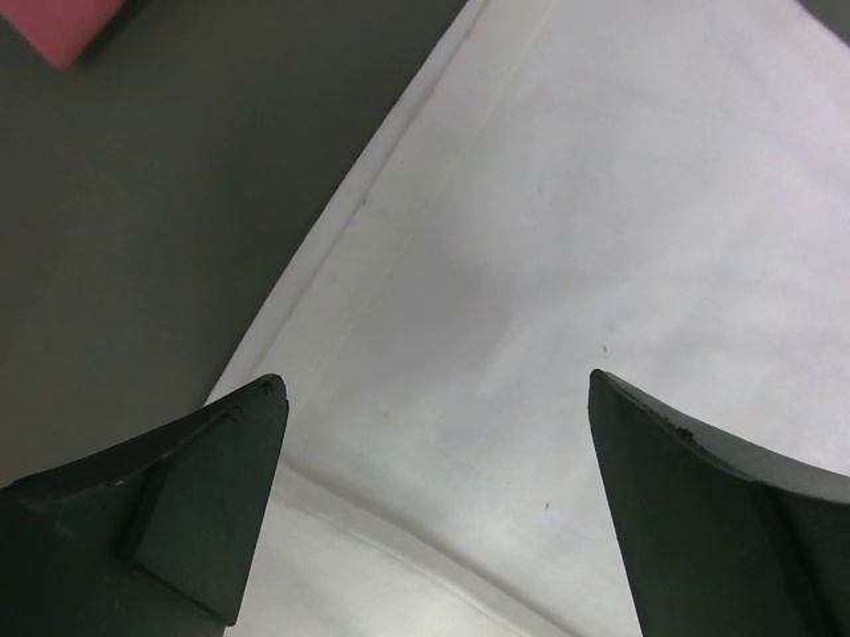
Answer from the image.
Input: How far is the cream-white t-shirt at <598, 239> laterally from where the fingertips are (cm)?
Output: Right 6.1 cm
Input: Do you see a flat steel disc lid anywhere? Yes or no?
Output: No
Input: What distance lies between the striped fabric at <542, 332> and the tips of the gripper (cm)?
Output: Not found
